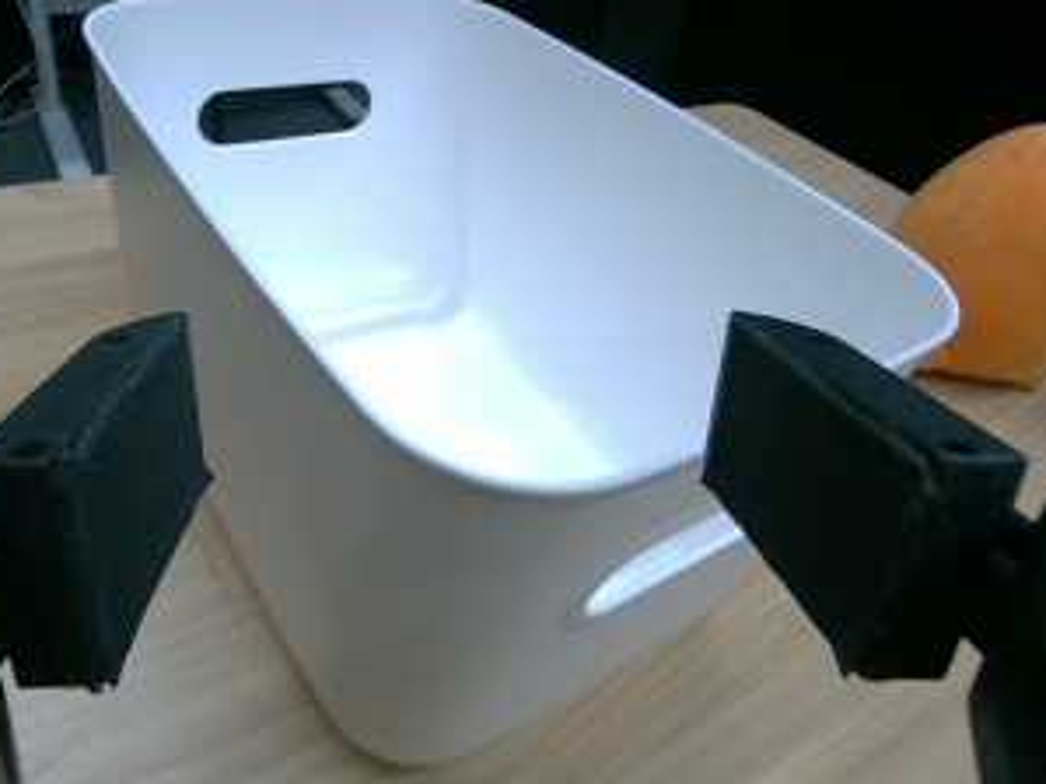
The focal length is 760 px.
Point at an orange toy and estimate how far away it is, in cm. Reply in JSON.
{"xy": [1026, 218], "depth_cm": 38.9}
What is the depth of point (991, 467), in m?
0.07
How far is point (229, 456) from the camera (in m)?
0.24
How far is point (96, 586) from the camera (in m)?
0.07
